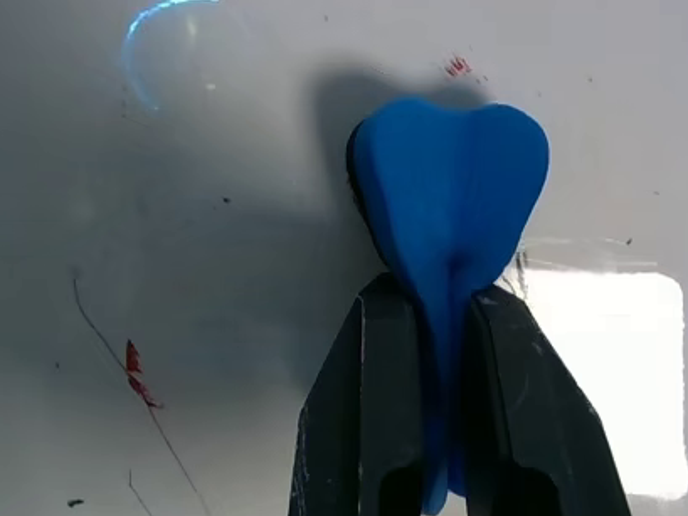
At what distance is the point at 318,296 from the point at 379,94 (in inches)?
1.61

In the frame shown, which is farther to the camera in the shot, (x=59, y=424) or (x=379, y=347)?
(x=59, y=424)

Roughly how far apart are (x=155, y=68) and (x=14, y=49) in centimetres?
2.4

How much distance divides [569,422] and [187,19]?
0.092 m

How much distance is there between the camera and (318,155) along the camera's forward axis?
0.126 meters

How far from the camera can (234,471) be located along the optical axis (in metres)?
0.135

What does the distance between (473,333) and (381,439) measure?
31 mm

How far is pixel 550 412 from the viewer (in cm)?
8.4

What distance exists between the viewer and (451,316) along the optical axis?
0.367ft

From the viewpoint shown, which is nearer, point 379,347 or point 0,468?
point 379,347

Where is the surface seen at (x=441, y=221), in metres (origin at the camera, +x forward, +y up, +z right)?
(0.115, 0.006, 0.017)

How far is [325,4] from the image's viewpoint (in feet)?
0.397

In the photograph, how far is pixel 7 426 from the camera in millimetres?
129

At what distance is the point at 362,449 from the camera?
0.255 ft

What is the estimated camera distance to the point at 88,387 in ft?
0.425

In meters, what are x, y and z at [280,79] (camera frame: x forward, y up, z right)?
(0.122, 0.033, -0.012)

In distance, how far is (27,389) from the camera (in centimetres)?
12.9

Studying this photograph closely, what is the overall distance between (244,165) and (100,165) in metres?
0.026

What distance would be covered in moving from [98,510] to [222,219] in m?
0.064

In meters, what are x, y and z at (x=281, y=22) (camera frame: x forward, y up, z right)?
(0.121, 0.043, -0.011)
